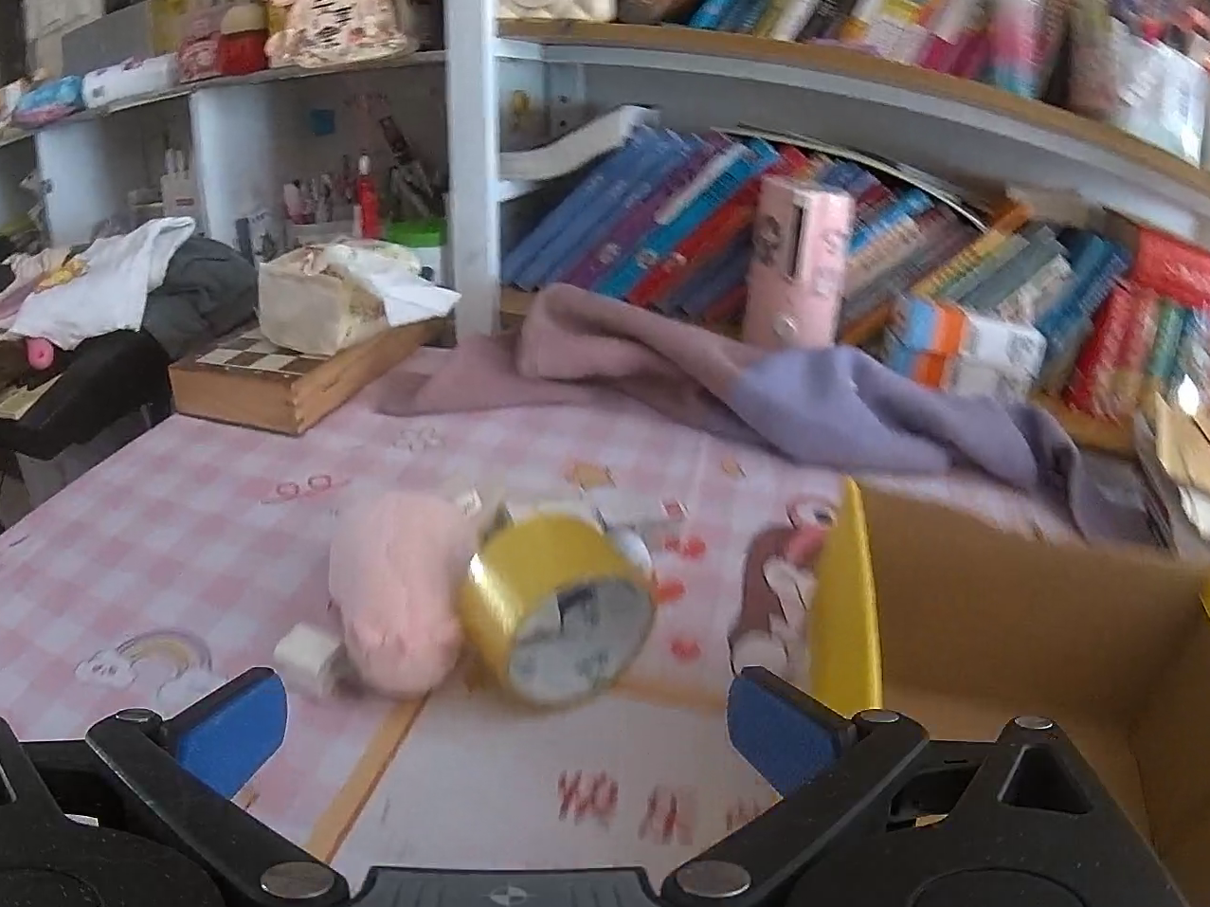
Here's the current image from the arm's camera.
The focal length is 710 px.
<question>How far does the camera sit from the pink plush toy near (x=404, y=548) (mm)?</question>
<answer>Roughly 331 mm from the viewpoint.</answer>
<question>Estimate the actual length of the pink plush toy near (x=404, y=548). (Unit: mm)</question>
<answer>Approximately 100 mm.</answer>
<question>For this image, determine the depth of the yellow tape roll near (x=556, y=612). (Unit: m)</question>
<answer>Close to 0.312 m.</answer>
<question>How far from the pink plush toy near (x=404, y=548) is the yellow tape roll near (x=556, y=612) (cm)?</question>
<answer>Around 7.7 cm, point to point.</answer>
